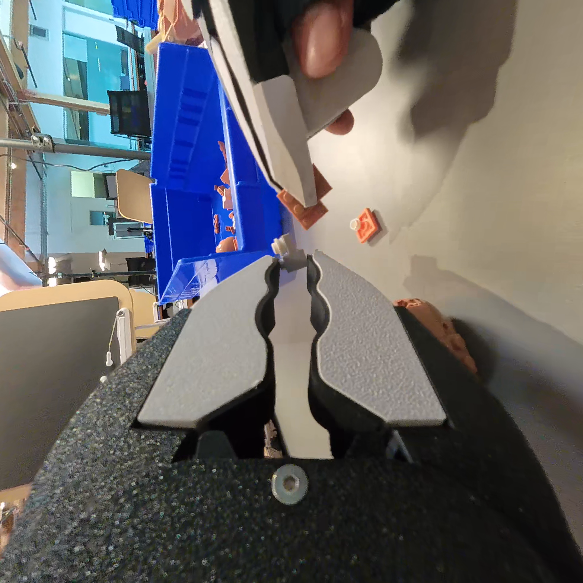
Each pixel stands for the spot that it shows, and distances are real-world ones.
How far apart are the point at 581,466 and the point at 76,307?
0.673 metres

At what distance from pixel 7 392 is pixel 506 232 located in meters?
0.717

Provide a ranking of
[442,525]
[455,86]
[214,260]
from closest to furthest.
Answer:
[442,525] < [455,86] < [214,260]

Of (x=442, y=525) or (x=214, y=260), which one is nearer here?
(x=442, y=525)

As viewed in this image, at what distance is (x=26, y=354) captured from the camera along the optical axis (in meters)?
0.531

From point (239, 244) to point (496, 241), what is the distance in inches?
7.72

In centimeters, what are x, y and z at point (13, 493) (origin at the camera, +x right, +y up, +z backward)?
(-43.4, -31.3, -48.6)

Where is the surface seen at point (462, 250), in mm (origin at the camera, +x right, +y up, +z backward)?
(80, 19, -138)

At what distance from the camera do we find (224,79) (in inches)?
6.03

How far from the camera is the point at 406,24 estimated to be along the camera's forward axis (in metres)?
0.153

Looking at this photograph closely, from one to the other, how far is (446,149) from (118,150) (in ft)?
2.782

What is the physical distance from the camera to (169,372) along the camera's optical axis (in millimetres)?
75

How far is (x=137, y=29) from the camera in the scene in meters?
4.630

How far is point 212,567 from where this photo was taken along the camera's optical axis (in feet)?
0.140

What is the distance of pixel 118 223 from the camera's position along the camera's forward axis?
3485 mm

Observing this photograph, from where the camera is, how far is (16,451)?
49.9 cm

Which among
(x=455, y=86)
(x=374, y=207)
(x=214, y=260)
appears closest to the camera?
(x=455, y=86)

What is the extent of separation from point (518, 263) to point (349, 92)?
3.85 inches

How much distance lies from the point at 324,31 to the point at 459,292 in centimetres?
12.0

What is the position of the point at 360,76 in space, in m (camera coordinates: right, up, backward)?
(0.029, 0.090, -0.121)

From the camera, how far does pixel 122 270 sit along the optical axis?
156.86 inches

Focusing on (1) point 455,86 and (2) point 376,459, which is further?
(1) point 455,86
